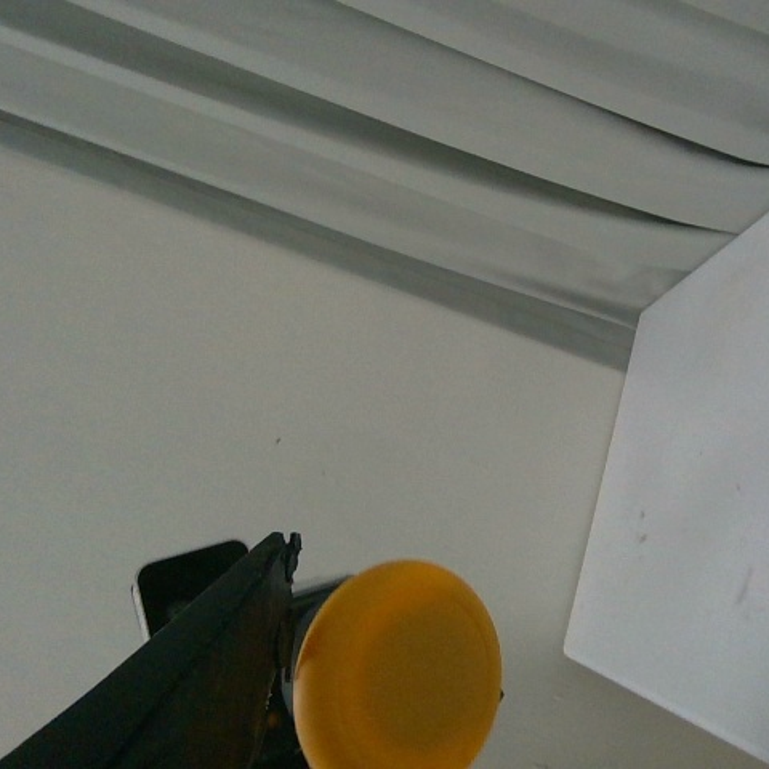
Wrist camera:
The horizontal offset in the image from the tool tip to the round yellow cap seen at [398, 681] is 0.019 metres to the left.
